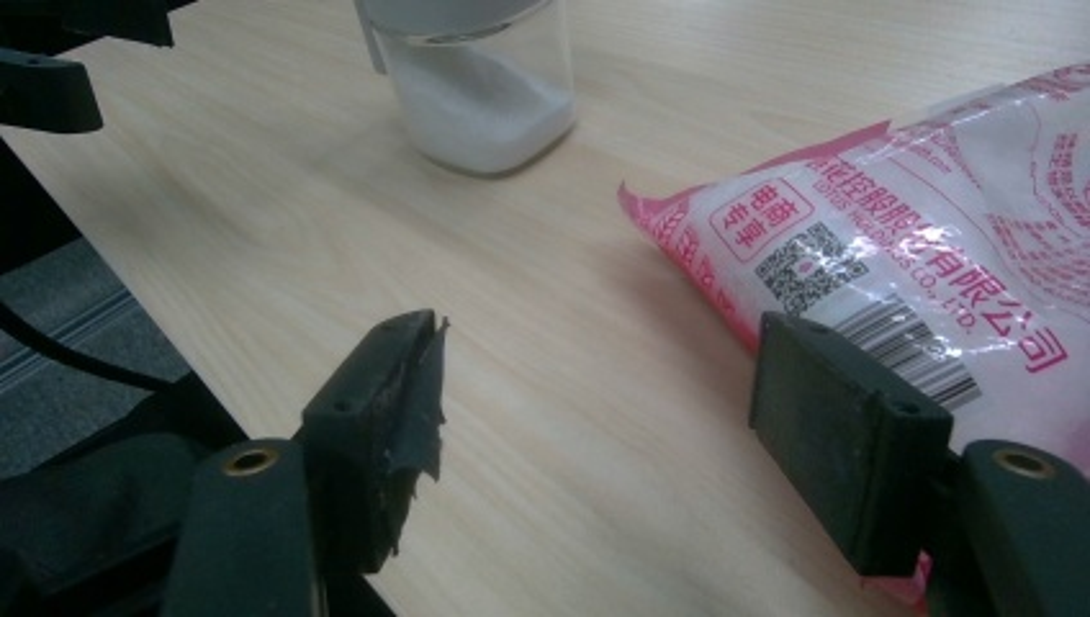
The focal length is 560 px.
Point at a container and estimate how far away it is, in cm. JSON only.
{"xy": [471, 55], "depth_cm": 22.4}
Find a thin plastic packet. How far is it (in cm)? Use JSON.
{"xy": [903, 235], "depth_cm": 13.3}
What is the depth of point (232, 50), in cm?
42.6
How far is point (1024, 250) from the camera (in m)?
0.13
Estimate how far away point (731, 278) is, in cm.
16.2
